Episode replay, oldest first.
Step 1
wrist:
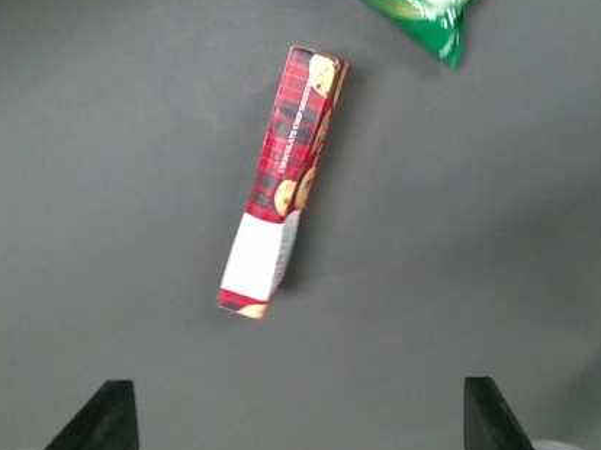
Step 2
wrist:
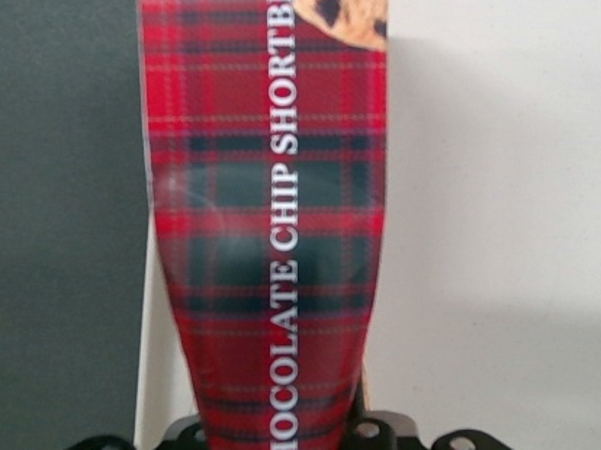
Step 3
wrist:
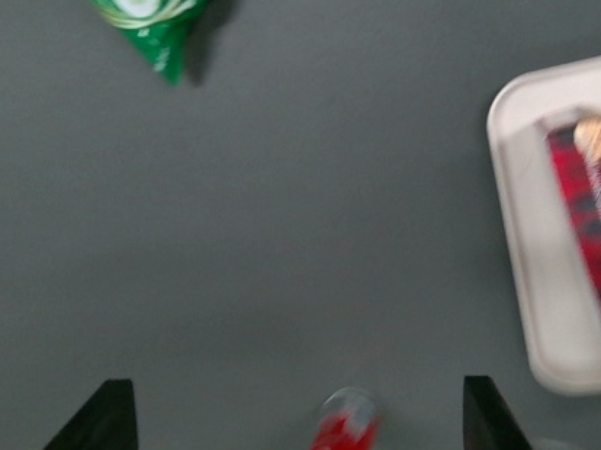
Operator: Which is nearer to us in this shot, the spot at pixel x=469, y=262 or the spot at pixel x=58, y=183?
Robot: spot at pixel x=469, y=262
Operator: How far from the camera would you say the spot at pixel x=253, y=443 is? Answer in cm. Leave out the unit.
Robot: 56.6
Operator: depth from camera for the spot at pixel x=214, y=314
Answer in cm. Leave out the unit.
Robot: 53.3
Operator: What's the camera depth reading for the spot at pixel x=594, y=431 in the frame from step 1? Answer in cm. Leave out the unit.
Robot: 58.3
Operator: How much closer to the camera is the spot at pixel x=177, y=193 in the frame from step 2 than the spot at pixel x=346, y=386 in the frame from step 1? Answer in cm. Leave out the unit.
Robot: 51.3
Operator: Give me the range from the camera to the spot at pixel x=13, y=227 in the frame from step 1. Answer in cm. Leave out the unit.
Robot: 60.9
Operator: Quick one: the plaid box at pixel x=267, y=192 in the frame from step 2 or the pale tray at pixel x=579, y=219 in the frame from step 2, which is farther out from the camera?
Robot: pale tray
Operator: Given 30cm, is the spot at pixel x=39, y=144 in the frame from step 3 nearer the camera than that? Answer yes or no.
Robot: No.
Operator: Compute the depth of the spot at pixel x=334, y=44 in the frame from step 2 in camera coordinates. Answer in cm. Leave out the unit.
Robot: 8.8
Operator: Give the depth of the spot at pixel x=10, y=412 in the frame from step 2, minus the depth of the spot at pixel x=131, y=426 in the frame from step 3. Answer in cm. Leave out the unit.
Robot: 8.0
